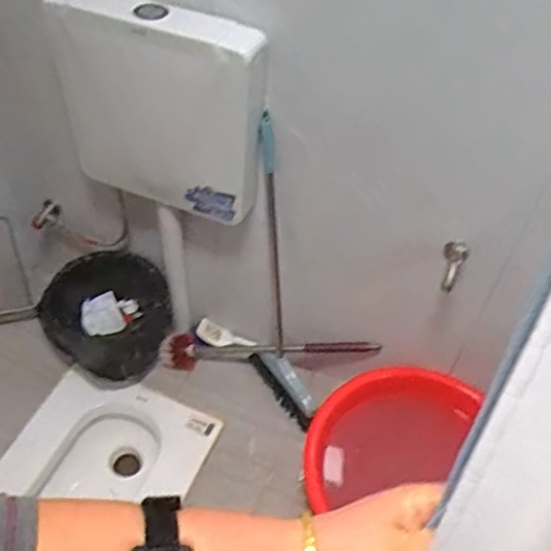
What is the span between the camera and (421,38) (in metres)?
1.01

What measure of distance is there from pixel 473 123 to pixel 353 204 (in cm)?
26.7

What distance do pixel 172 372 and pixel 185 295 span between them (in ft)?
0.62

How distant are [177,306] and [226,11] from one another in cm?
72.8

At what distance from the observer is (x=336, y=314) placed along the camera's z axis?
136.0 cm

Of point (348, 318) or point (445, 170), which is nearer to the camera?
point (445, 170)

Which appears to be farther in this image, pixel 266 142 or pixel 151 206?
pixel 151 206

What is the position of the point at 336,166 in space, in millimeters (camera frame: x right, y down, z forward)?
(115, -207, 1167)

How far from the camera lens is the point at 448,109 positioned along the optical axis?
1.11 metres

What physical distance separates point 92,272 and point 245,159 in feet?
1.70

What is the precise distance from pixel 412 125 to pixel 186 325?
74.5 centimetres

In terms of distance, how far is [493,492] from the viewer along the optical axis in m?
0.29

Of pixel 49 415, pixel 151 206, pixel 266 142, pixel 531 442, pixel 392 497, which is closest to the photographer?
pixel 531 442

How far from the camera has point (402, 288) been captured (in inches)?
51.74

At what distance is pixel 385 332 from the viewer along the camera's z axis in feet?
4.48

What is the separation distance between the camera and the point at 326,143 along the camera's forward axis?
44.40 inches

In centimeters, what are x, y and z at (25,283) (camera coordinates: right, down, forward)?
(-61.3, 2.0, 149.6)

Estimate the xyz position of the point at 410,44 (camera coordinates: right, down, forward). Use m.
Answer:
(0.223, -0.382, 1.017)

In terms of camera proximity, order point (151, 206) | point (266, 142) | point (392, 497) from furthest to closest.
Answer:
point (151, 206) → point (266, 142) → point (392, 497)

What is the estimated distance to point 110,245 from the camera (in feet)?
4.62

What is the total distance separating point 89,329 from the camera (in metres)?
1.40

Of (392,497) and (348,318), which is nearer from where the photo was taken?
(392,497)

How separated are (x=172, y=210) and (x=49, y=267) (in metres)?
0.46
